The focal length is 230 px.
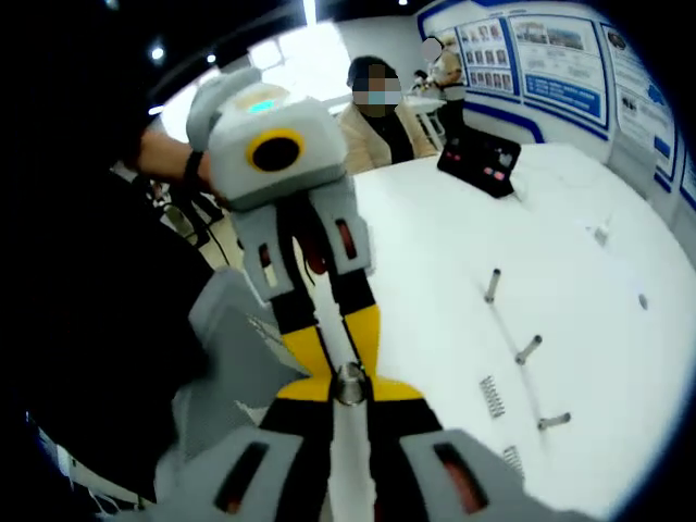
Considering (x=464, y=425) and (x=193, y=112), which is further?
(x=464, y=425)

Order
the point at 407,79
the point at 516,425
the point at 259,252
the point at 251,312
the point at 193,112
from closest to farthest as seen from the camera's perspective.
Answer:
the point at 193,112 < the point at 259,252 < the point at 516,425 < the point at 251,312 < the point at 407,79

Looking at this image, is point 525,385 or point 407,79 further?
point 407,79

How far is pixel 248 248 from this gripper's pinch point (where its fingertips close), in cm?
9.9

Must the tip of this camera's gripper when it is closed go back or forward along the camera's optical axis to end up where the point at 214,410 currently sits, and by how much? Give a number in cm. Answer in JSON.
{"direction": "forward", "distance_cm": 5.7}

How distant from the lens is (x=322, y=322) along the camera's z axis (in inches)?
13.02

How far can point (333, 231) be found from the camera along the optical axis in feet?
0.428

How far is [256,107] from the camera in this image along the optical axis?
74 millimetres

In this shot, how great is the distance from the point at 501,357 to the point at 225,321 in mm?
340

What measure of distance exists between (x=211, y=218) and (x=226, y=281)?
128.59 inches

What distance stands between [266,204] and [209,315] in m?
0.169

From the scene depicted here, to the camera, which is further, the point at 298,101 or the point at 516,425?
the point at 516,425

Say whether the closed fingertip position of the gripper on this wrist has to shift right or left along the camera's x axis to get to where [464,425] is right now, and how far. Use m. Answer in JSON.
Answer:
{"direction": "right", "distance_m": 0.118}

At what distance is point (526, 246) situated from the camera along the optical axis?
31.2cm

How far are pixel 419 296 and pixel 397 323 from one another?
0.174 feet

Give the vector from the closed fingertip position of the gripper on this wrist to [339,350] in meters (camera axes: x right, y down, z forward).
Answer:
(-0.020, 0.046, 0.166)

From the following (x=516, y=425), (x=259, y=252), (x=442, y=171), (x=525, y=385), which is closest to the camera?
(x=259, y=252)

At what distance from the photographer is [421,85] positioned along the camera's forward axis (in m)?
1.648

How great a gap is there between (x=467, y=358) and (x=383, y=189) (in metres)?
0.449

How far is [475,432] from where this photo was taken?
0.172 meters

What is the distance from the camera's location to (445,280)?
0.322 metres

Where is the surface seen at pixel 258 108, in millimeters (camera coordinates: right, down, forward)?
(-40, -69, 73)

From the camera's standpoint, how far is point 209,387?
19.2 cm

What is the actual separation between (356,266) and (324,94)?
434.1 cm

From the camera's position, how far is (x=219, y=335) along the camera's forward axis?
0.229m

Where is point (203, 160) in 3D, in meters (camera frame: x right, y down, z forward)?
(-0.148, -0.109, 0.174)

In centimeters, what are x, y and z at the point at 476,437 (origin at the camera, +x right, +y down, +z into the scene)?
(13.4, 18.0, 16.7)
